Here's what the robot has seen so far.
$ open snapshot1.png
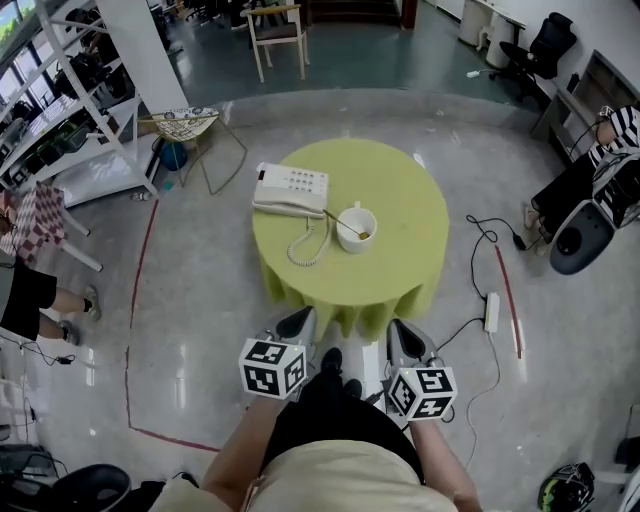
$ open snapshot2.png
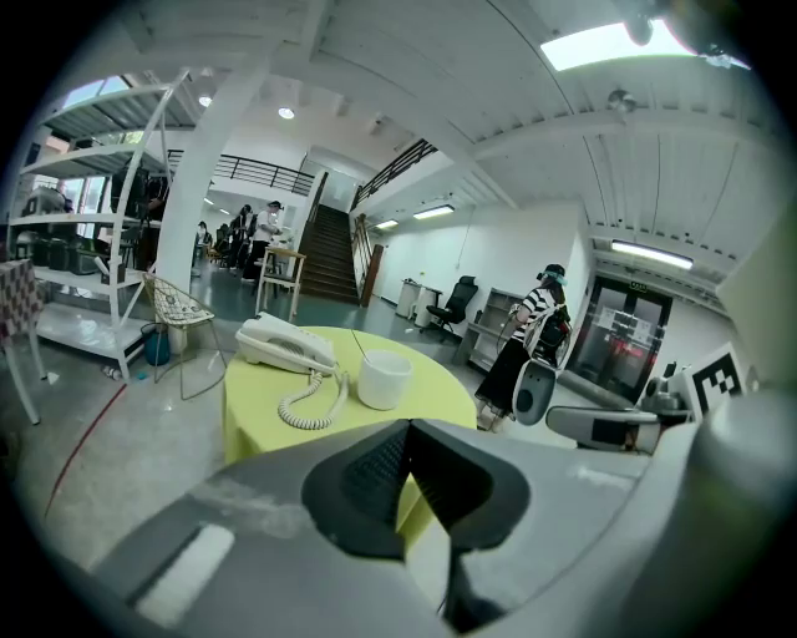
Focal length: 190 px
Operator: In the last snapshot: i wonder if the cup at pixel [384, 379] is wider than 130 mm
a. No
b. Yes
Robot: a
